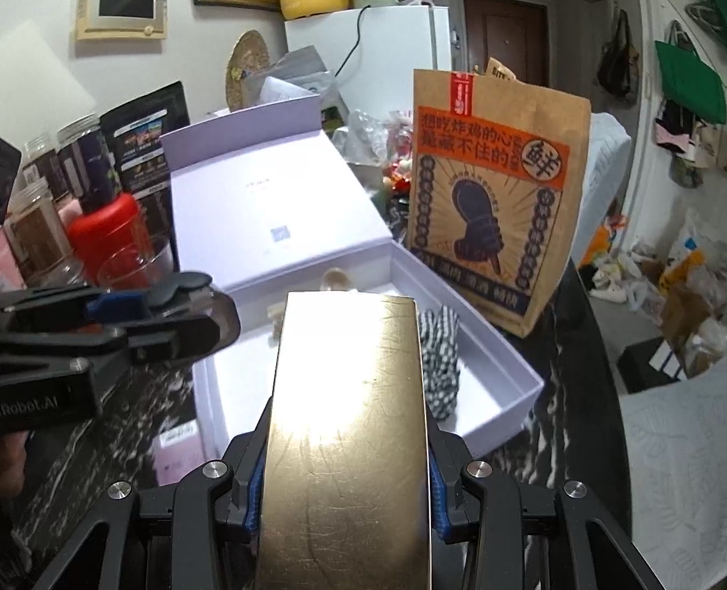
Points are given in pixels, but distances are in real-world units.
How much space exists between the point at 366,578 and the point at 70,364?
105 mm

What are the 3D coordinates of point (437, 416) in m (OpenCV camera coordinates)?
(0.053, 0.085, 0.221)

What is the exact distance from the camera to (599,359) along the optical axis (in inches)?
10.82

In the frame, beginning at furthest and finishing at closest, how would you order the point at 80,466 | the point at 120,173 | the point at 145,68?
the point at 145,68 → the point at 120,173 → the point at 80,466

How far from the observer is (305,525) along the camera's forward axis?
6.7cm

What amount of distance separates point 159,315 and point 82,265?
0.917 feet

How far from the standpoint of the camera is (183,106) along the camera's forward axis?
0.35 m

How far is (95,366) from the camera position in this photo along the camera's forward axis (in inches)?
3.24

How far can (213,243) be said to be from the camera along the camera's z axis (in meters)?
0.32

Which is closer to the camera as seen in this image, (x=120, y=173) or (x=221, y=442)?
(x=221, y=442)

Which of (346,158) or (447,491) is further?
(346,158)

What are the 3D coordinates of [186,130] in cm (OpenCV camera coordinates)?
(-22.3, -21.7, 34.8)

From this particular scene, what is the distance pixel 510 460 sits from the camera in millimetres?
210

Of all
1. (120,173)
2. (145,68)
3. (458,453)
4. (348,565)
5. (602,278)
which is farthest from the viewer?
(602,278)

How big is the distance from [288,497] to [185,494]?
0.03 meters

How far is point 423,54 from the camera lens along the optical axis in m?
0.79

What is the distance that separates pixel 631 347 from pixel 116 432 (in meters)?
1.53

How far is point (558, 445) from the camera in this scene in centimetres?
21.3

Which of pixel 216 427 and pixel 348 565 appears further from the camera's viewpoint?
pixel 216 427

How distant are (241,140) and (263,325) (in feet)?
0.84

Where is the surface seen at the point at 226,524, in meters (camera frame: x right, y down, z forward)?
(-0.032, 0.053, 0.059)

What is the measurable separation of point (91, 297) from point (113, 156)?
353mm

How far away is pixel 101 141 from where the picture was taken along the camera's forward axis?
0.27 m
